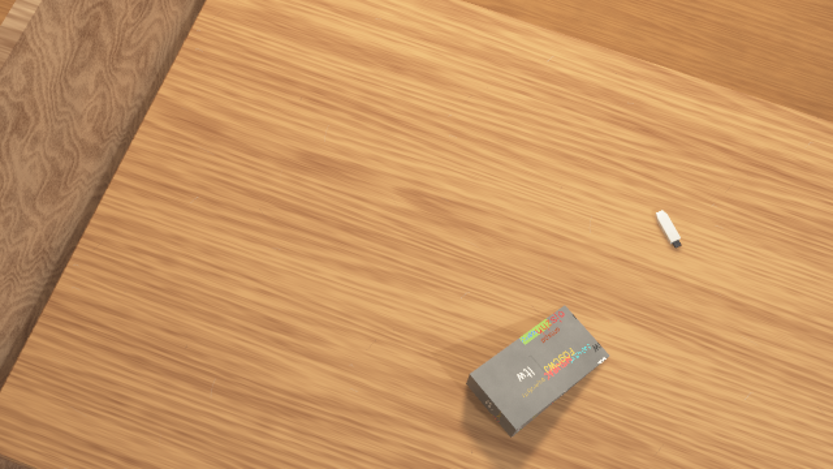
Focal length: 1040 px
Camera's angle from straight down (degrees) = 22°
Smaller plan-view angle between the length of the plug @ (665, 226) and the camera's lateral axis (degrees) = 66°
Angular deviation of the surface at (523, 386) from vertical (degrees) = 74°
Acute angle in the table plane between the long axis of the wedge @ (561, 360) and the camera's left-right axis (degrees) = 39°
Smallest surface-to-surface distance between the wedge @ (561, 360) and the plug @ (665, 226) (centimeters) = 13.5 centimetres
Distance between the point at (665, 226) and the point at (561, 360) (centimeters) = 19.5 centimetres
